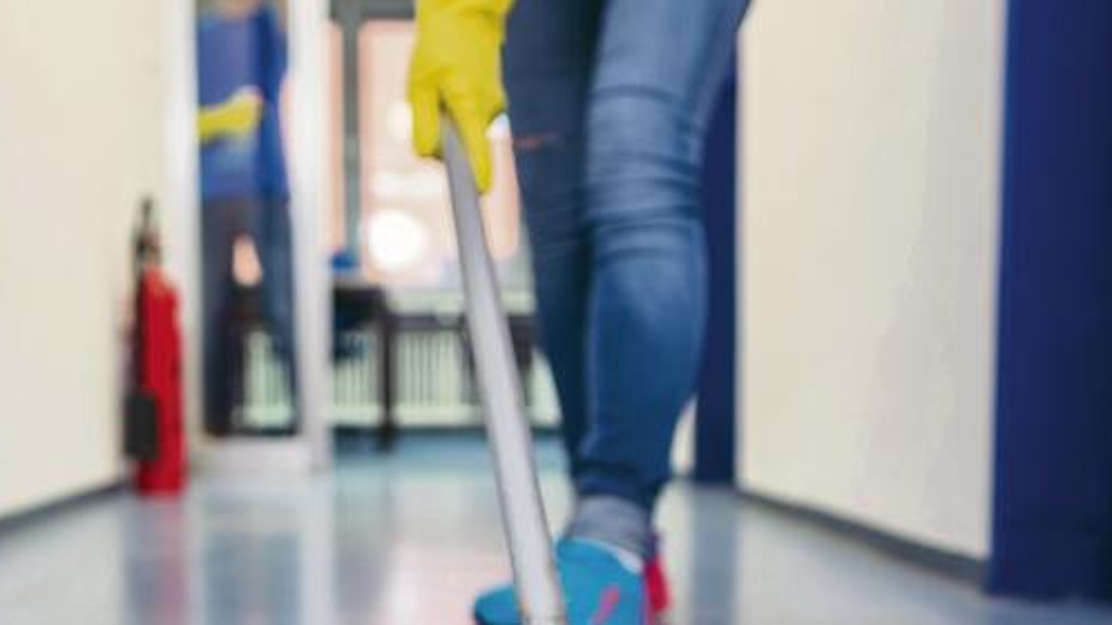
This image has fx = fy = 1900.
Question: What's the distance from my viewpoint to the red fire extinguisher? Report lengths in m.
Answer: 3.54

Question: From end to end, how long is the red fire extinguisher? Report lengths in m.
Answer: 0.54

